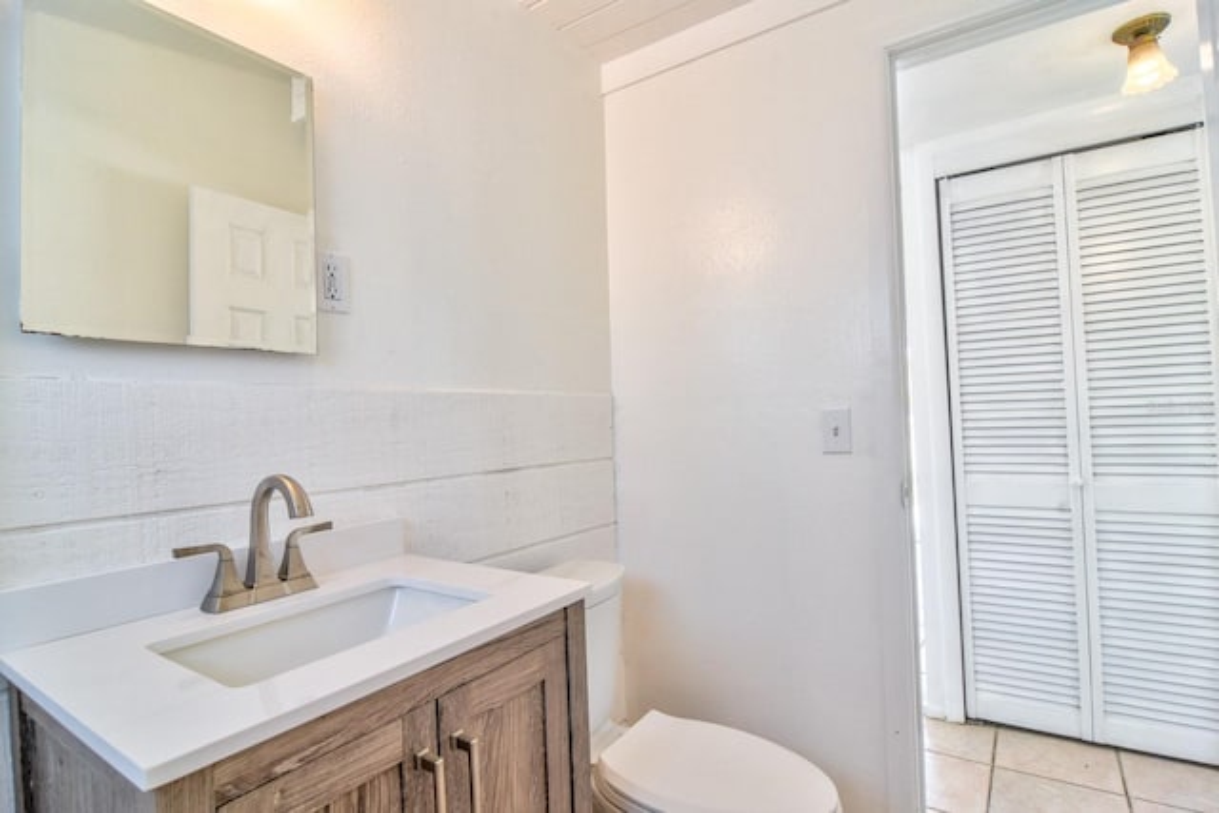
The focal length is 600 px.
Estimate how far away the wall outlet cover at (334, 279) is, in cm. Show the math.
Edge pixels: (334, 253), (334, 313)
Real span ≈ 11.0 cm
Span in the image = 313 - 253 = 60 px
Depth = focal length · real span / span in the image = 600 · 11.0 / 60 = 110.0 cm
